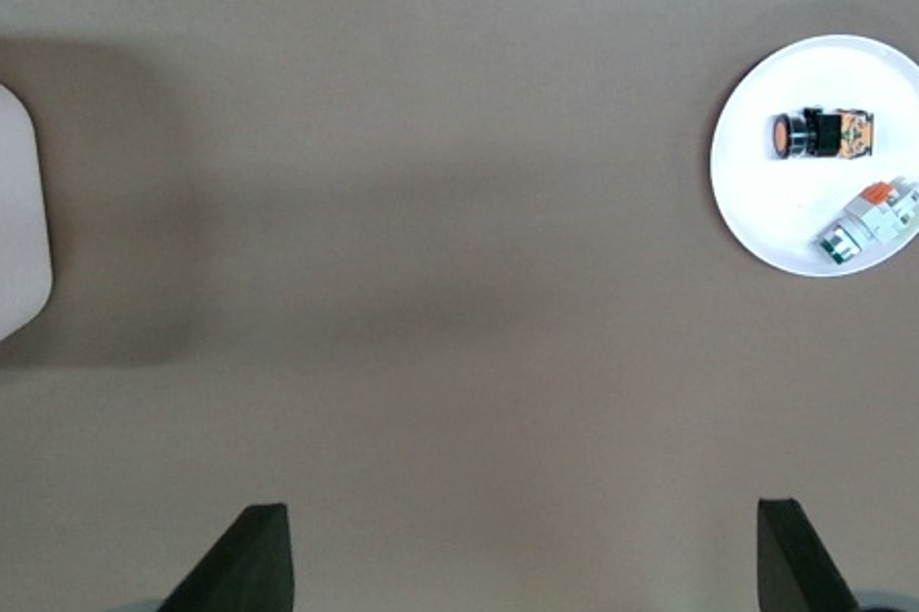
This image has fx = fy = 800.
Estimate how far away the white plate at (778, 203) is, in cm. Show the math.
Real size ≈ 18.3 cm
Opposite edges: (830, 35), (830, 275)
Size in pixels = 275 − 35 = 240 px
Distance = focal length × real size ÷ size in pixels = 800 × 18.3 ÷ 240 = 61.0 cm
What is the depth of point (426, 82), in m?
0.595
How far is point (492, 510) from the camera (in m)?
0.677
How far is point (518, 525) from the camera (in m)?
0.681
